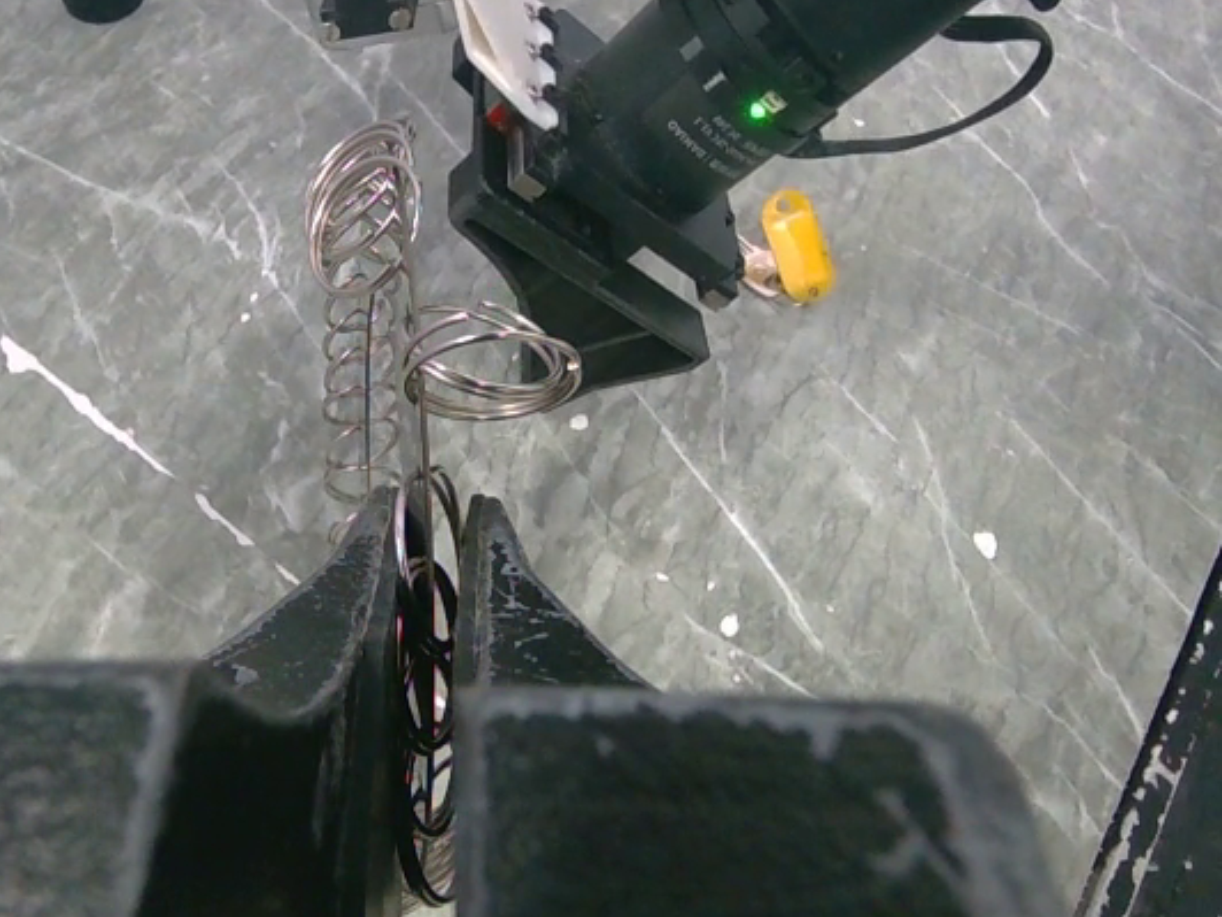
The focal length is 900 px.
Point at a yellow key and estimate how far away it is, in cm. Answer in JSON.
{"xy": [791, 219], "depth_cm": 37.6}
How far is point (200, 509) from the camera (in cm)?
33.5
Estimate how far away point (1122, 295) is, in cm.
39.4
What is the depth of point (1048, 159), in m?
0.43
